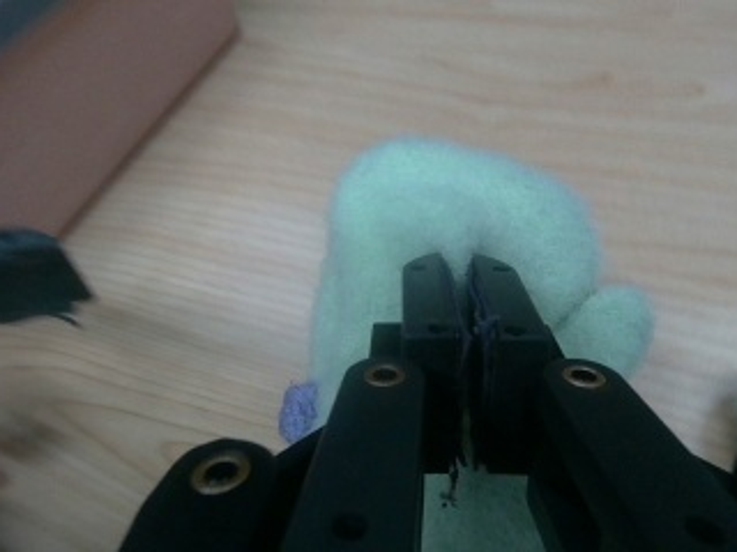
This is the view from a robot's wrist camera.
If you measured from the camera, would the green mitten at pixel x=424, y=242 or point x=24, y=343 be closer?
A: the green mitten at pixel x=424, y=242
B: point x=24, y=343
A
Compute the depth of point x=646, y=152 in camera coordinates.
A: 17.5in
B: 8.2in
C: 3.8in
B
Looking at this photo, what's the depth of point x=137, y=180?
A: 10.0in
B: 6.6in
C: 4.3in
A
distance from camera to point x=77, y=530?
A: 1.4in
B: 3.0in
C: 6.5in
D: 0.7in
C
Tell me the distance from the viewpoint to point x=514, y=401.
A: 2.7in
B: 1.8in
A
How far off is point x=312, y=297 from whoever took this picture?
A: 11.9in
B: 7.8in
B
In this picture, how far from the camera is point x=79, y=123?
A: 21.3in
B: 9.1in
C: 32.6in
D: 13.9in
B
